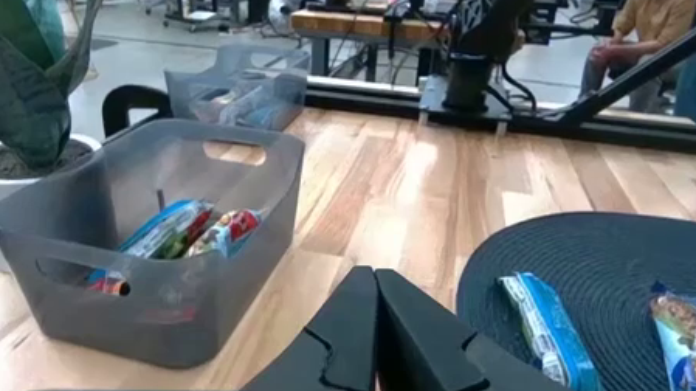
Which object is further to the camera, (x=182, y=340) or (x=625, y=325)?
(x=625, y=325)

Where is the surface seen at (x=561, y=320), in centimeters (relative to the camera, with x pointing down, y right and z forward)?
(7.8, 13.2, 31.1)

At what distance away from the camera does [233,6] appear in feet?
16.461

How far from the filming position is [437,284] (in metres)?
0.385

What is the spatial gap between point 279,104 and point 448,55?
0.802 feet

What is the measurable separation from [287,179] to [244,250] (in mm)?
101

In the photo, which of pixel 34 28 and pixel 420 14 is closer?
pixel 34 28

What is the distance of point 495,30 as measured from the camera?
2.067 feet

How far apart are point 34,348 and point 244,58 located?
504mm

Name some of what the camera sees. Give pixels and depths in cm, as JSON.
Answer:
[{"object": "blue bar", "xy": [549, 331], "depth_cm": 30.1}]

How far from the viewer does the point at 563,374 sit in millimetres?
273

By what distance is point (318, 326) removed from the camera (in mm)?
75

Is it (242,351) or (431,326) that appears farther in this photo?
(242,351)

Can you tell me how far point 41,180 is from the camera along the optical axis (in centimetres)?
32.0

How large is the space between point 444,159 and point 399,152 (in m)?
0.055

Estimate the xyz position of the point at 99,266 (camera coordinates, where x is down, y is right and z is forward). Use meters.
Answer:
(0.037, -0.131, 0.260)

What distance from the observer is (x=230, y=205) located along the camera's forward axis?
18.06 inches

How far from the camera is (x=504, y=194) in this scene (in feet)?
1.758
